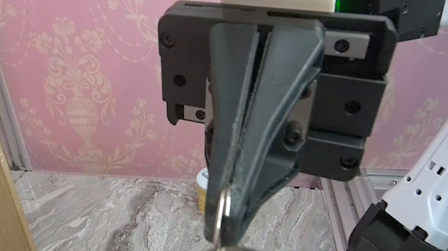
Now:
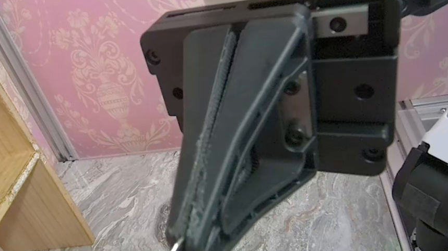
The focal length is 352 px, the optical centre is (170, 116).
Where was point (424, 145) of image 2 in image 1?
[383, 203]
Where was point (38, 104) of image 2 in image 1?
[2, 104]
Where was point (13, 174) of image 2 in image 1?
out of view
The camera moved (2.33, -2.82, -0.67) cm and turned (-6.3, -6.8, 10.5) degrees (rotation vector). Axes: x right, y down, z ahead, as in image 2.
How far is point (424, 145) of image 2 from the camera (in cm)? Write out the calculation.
Match in image 1: (383, 203)
Lens distortion: small, but non-square pixels can throw off triangulation
Depth by eye ≈ 37.9 cm
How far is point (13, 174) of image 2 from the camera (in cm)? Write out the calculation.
Match in image 1: out of view, so can't triangulate
Depth by eye ≈ 50.8 cm
